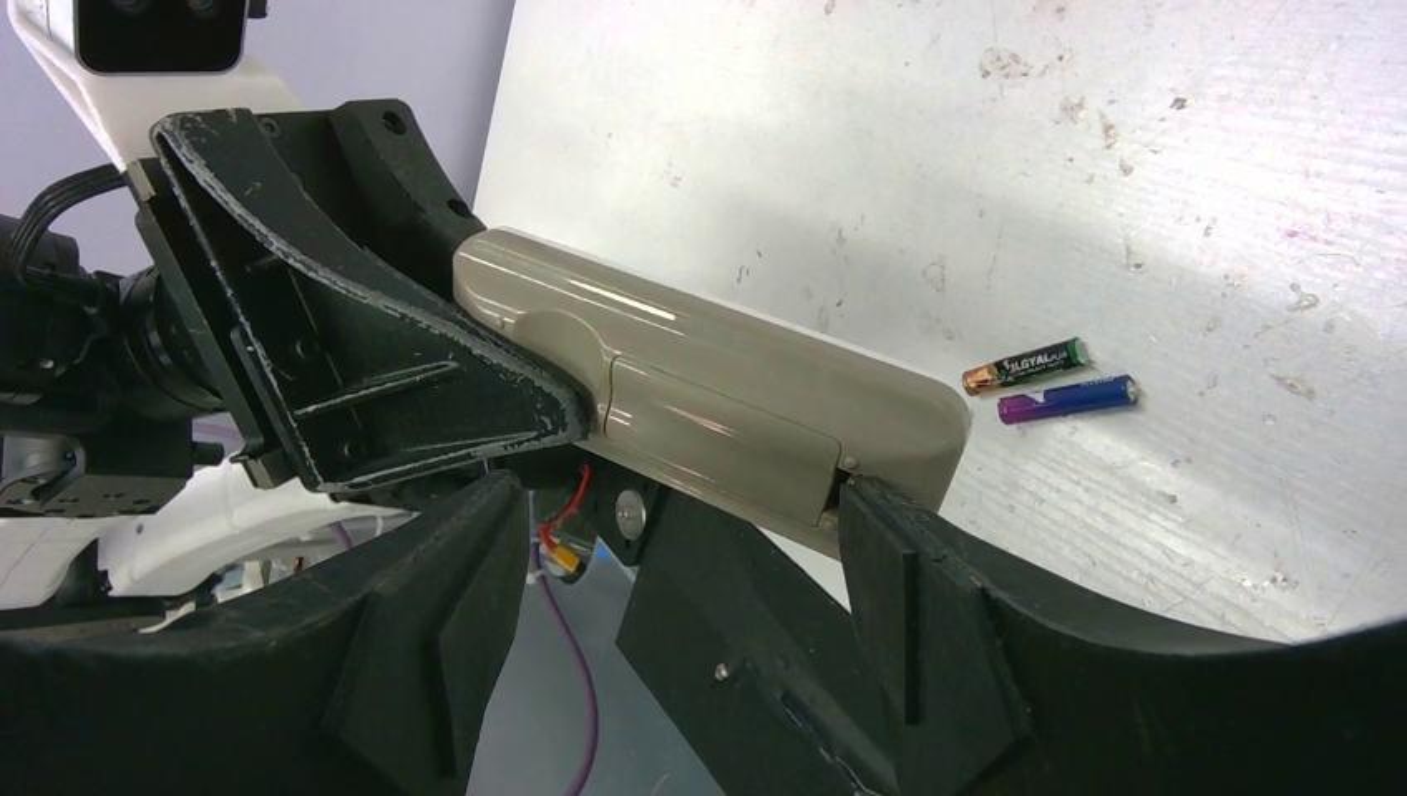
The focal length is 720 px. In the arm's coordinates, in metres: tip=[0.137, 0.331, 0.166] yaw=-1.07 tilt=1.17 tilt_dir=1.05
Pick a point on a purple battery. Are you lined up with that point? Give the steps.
Purple battery: pixel (1100, 393)
Spot straight below the gripper: (744, 480)
Offset right in the picture ≈ 0.021 m
Offset up in the picture ≈ 0.022 m
Picture right, in the arm's axes = (cos(yaw), sin(yaw)) = (cos(-1.07), sin(-1.07)) = (0.480, -0.877)
Picture up, in the arm's axes = (-sin(yaw), cos(yaw)) = (0.877, 0.480)
Move = offset right × picture right + offset up × picture up = 0.021 × (0.480, -0.877) + 0.022 × (0.877, 0.480) = (0.029, -0.008) m
New position = tip + move = (0.137, 0.331) + (0.029, -0.008) = (0.166, 0.323) m
Distance to move = √(0.029² + (-0.008)²) = 0.030 m
Lined up (within 0.02 m)? 0.030 ≥ 0.02, so no
